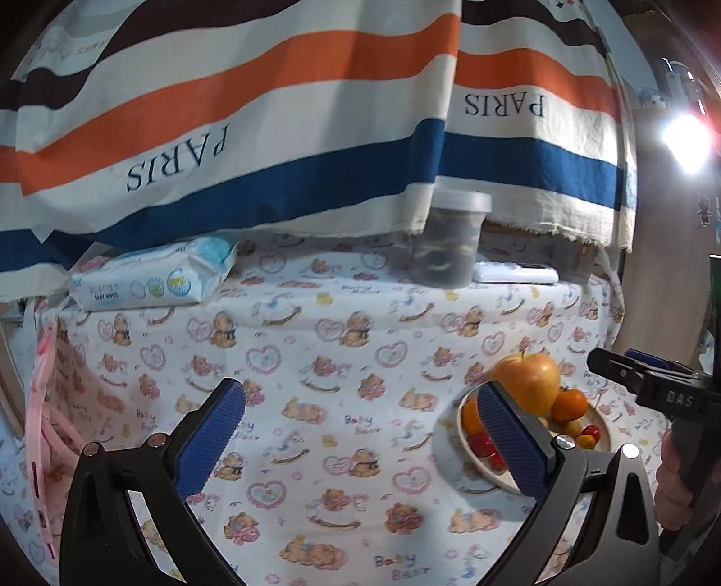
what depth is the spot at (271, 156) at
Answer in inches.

8.9

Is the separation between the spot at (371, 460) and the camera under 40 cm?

Yes.

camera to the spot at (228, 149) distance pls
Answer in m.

0.213

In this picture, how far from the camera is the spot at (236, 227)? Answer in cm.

26.6

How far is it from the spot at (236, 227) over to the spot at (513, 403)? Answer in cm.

28.4

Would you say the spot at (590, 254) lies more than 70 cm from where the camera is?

No.

